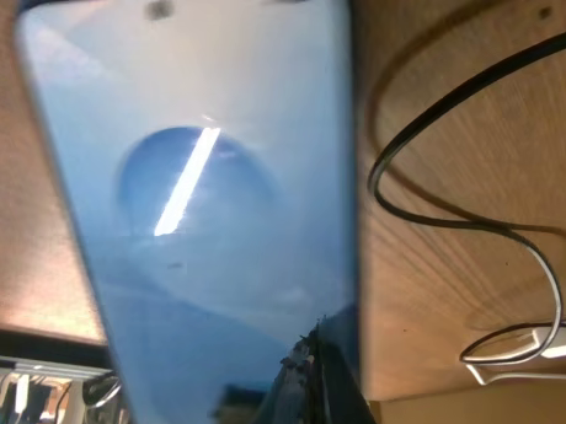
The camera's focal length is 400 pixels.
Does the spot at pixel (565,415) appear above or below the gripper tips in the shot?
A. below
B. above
A. below
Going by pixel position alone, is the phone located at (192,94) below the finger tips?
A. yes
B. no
B. no
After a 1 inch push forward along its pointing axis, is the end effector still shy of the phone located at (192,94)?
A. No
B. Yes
B. Yes
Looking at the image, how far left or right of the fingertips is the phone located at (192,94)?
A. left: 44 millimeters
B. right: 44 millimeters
A. left: 44 millimeters
